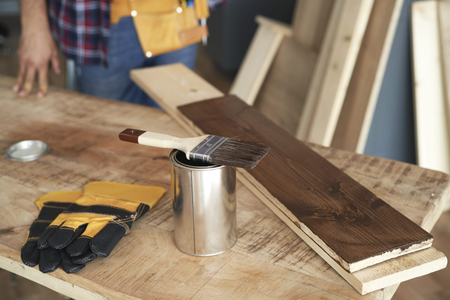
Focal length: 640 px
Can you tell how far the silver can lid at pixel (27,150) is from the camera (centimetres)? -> 123.6 cm or so.
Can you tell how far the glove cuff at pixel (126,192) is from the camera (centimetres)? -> 107.2 cm or so.
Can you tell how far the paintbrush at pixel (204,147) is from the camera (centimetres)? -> 90.1 cm or so.
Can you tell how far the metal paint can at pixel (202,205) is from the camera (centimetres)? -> 90.8 cm or so.
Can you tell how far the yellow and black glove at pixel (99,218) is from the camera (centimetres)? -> 97.2 cm or so.
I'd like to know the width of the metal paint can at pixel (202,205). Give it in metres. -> Close to 0.089 m.
